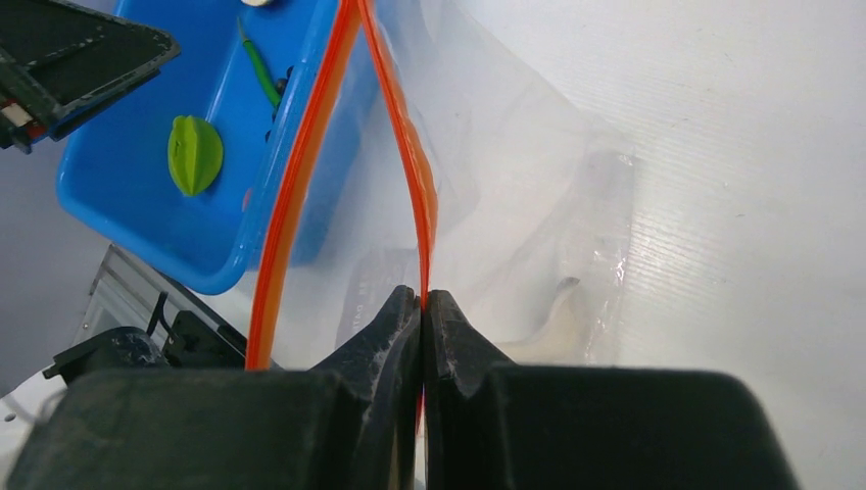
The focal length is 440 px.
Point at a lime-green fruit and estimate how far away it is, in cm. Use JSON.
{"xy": [193, 140], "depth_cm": 50.8}
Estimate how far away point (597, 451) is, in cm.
3.0
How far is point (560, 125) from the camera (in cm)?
36.8
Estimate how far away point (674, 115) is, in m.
0.331
